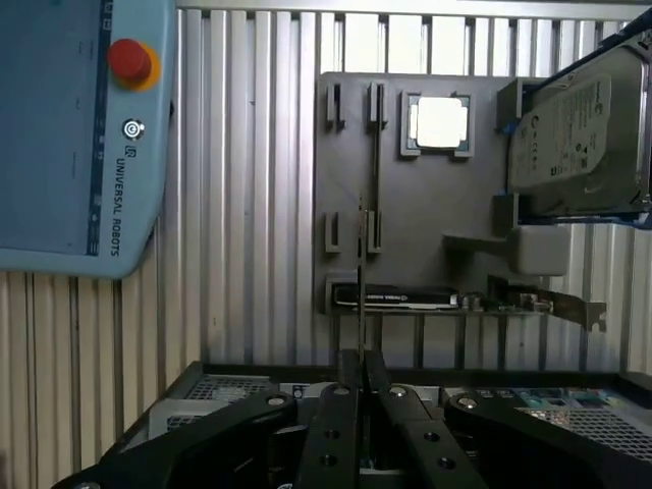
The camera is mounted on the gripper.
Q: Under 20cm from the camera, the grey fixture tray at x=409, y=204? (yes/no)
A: No
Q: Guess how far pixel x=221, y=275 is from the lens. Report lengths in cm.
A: About 36.7cm
